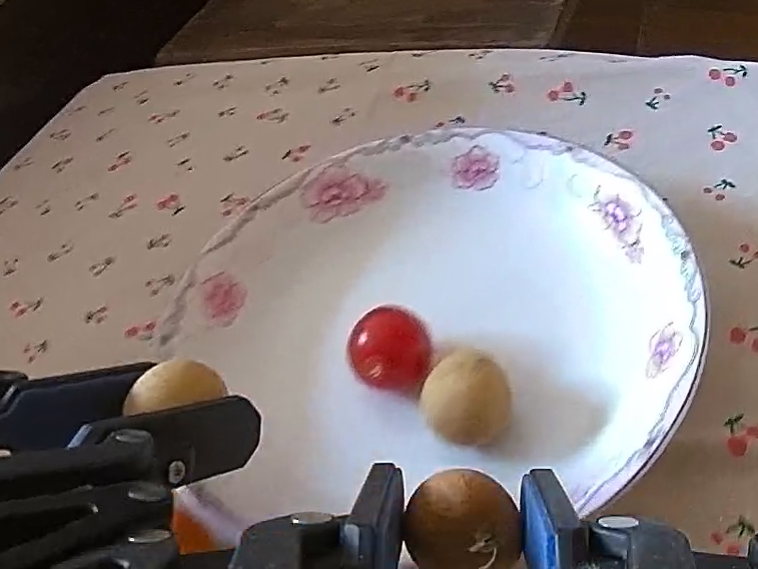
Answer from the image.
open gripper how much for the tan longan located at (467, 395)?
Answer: 2.8 cm.
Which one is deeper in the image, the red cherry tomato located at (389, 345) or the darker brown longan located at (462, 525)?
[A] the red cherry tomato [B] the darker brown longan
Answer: A
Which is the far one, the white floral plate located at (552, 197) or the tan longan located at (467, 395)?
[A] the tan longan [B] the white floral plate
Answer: B
